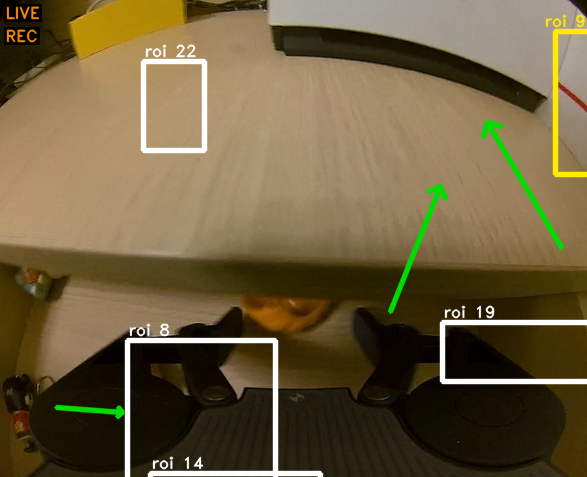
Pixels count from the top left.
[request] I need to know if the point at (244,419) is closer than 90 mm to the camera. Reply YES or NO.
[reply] YES.
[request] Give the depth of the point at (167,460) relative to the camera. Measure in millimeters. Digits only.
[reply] 35
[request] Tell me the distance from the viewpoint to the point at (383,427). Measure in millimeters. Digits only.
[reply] 47
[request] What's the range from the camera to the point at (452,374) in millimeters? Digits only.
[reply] 60
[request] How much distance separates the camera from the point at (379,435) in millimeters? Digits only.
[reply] 44
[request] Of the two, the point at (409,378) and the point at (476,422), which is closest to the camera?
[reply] point at (476,422)
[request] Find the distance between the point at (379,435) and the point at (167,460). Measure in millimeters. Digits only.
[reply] 42
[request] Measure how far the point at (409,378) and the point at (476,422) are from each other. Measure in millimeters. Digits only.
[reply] 23
